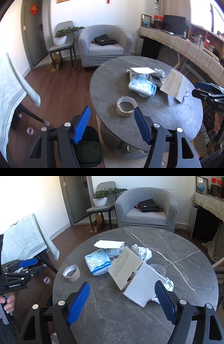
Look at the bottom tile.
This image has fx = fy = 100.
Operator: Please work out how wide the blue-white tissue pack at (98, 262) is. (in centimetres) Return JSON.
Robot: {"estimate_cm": 5.8}
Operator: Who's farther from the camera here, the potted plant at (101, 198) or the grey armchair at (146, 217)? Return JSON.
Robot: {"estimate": "potted plant"}
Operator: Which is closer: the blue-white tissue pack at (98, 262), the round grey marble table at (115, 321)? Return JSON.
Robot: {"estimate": "round grey marble table"}
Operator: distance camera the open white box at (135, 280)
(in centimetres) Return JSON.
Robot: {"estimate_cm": 16.9}
